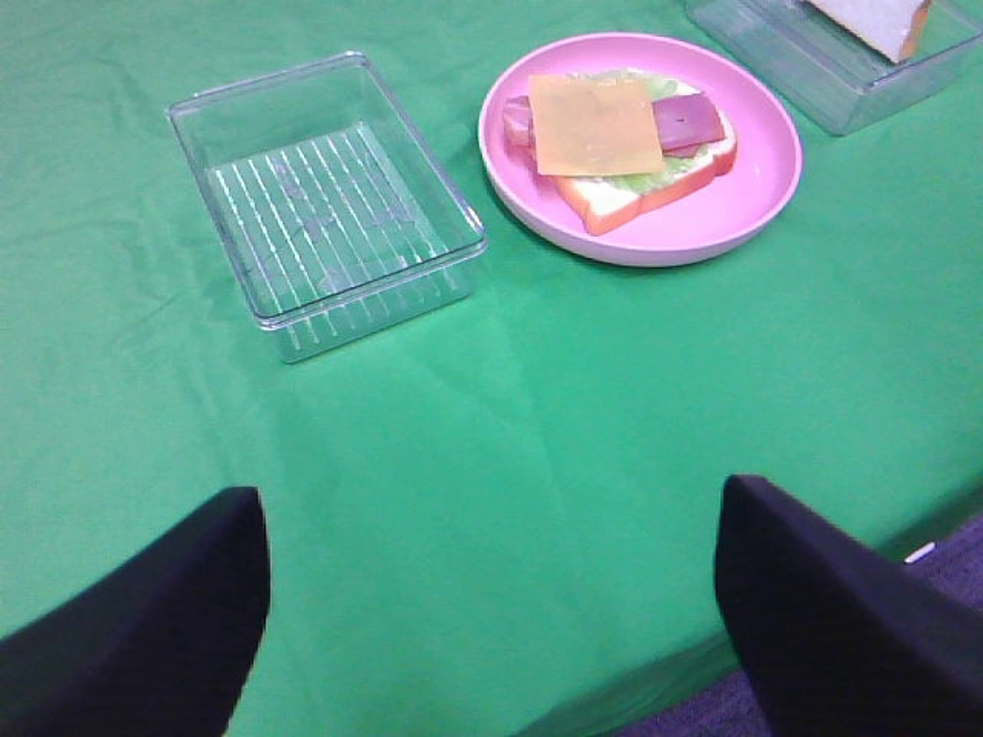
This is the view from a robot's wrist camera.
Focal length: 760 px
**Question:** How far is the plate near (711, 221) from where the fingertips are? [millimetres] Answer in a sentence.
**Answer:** Right now, the plate near (711, 221) is 413 millimetres from the gripper tips.

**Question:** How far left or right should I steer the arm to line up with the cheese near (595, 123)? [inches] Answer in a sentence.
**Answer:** The lateral move that lines the hand up with the cheese near (595, 123) is 3 inches right.

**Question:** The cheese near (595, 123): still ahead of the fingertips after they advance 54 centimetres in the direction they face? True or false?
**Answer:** False.

